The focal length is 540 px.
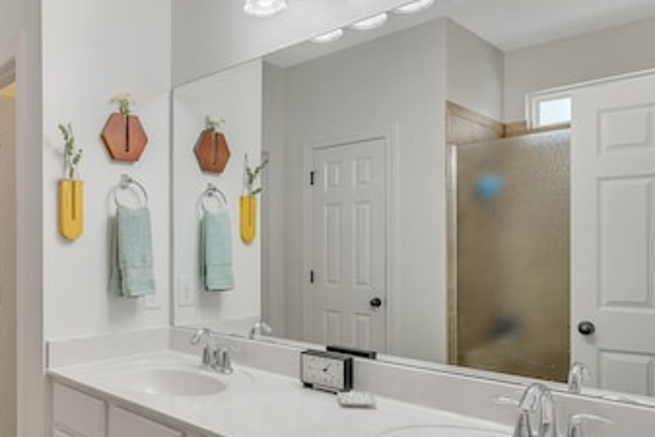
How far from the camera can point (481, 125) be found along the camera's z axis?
148 centimetres

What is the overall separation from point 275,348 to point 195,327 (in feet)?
1.41

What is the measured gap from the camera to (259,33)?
6.38 ft

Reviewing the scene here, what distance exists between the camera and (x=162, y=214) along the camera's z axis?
2.11 metres

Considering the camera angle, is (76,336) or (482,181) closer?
(482,181)

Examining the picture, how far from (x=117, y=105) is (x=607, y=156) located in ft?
5.11

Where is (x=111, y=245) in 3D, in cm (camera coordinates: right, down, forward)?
(-81, 10, 190)

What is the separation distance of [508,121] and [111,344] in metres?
1.47

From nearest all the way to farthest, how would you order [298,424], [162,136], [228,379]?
[298,424] → [228,379] → [162,136]

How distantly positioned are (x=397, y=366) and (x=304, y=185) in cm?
66

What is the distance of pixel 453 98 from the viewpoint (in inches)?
60.6

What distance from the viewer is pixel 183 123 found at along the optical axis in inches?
85.1

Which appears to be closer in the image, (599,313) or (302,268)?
(599,313)

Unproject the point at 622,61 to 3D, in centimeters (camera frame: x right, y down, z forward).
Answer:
(60, -32, 131)

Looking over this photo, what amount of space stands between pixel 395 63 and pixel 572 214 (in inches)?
25.3

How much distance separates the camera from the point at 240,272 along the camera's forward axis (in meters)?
2.00

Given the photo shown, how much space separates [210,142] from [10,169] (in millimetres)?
1106

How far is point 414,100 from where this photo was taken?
1.61 meters

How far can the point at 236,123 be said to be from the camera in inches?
80.2

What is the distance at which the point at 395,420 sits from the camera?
52.2 inches

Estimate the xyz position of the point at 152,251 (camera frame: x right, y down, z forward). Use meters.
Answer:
(-0.69, 0.13, 2.02)

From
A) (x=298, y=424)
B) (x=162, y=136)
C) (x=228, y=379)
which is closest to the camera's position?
(x=298, y=424)
